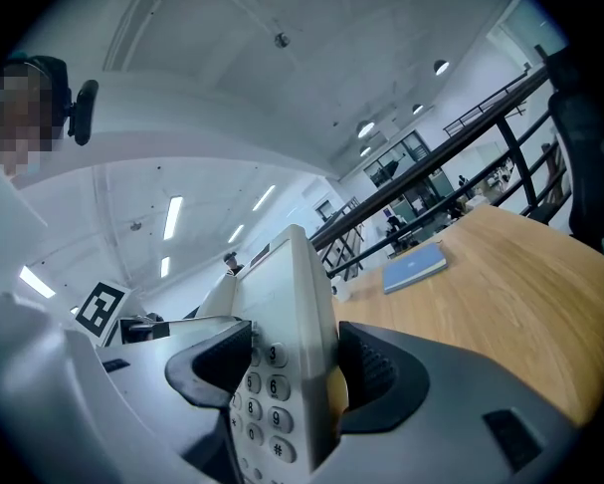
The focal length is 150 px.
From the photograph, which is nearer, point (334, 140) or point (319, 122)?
point (319, 122)

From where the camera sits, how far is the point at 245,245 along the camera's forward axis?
19.215 ft

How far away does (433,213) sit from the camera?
0.602 m

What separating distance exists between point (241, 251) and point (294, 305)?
6309 mm

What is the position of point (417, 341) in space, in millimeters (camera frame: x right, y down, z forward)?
(50, 42, 49)

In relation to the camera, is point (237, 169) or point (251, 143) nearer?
point (251, 143)

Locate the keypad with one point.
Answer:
[263,390]

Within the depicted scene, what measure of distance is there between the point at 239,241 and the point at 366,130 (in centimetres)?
569.6

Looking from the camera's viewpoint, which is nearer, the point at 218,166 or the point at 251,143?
the point at 251,143

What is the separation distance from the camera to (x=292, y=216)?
5.436m

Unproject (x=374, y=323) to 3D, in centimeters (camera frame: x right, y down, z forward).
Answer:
(21.0, 23.0, 37.6)

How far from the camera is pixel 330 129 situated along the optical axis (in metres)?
3.712

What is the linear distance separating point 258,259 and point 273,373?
0.087 m

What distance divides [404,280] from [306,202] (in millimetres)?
5131

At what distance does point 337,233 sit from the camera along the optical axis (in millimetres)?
812

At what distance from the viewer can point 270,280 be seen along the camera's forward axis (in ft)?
0.344

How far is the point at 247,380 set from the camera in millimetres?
76

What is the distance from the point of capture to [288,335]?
0.243 feet
